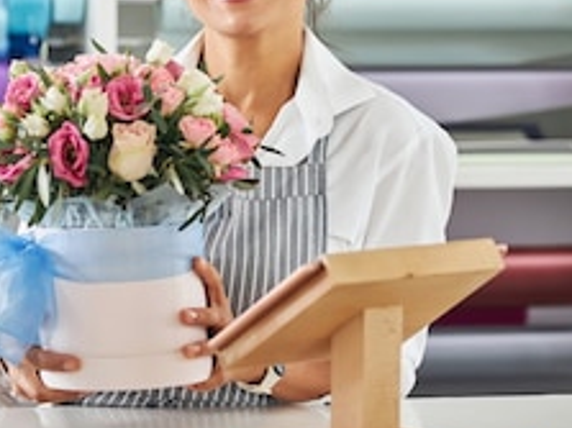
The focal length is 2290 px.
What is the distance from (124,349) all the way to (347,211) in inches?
27.3

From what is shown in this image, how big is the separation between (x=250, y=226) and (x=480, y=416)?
55 cm

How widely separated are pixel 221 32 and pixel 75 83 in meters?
0.73

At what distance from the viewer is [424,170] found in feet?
10.8

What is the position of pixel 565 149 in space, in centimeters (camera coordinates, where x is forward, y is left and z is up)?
(461, -55, 13)

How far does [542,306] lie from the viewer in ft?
15.4

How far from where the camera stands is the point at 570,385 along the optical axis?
4.77m

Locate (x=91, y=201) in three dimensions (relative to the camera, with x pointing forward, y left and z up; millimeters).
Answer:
(2644, 225, 15)

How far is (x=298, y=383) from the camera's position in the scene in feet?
9.96

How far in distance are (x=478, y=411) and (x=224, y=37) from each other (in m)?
0.74

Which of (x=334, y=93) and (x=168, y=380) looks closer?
(x=168, y=380)

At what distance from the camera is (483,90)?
4.56 meters

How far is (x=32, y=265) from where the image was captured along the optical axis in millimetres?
2677

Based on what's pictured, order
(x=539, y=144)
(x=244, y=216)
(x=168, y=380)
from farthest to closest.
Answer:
(x=539, y=144) > (x=244, y=216) > (x=168, y=380)

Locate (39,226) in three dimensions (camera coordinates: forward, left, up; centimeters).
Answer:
(272, 29, -2)

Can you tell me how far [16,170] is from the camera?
2.65 m

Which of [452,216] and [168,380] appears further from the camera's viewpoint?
[452,216]

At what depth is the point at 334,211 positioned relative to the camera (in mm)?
3302

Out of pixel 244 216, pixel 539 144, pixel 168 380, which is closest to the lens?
pixel 168 380

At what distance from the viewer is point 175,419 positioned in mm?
2877

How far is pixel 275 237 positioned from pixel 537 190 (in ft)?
5.66

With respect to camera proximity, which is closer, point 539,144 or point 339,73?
point 339,73

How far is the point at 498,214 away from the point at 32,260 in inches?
92.9
